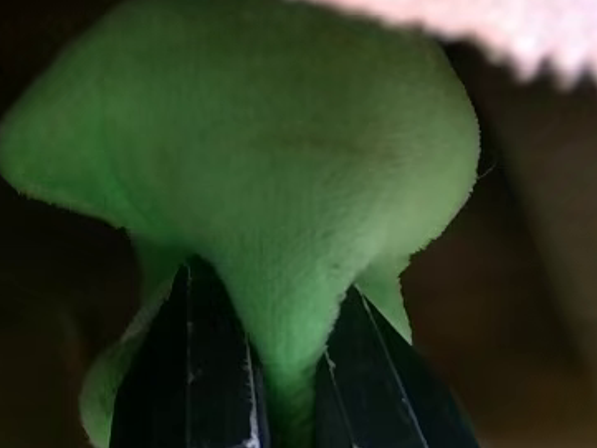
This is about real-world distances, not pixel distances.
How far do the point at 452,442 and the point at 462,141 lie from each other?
37 millimetres

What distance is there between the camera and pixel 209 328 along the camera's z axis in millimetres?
69

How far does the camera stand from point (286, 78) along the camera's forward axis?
0.075 metres

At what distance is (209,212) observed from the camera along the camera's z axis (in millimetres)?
78

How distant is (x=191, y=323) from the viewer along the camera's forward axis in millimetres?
69

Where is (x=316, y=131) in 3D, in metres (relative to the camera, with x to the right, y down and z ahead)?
(0.002, -0.010, 0.074)

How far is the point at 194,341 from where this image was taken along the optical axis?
0.223 ft

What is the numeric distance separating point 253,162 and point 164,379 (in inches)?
1.00

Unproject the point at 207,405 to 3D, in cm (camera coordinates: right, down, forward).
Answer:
(-0.9, 1.8, 6.4)

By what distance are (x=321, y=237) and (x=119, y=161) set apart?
0.101 feet

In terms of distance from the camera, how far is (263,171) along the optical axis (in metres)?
0.073

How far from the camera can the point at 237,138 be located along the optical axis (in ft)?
0.244

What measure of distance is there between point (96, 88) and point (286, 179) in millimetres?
31

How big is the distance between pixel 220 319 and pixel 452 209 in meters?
0.036

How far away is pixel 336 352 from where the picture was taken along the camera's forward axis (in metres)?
0.070

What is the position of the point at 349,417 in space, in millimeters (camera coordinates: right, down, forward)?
(5, 19, 66)

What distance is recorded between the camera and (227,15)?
3.13 inches

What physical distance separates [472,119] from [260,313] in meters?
0.041
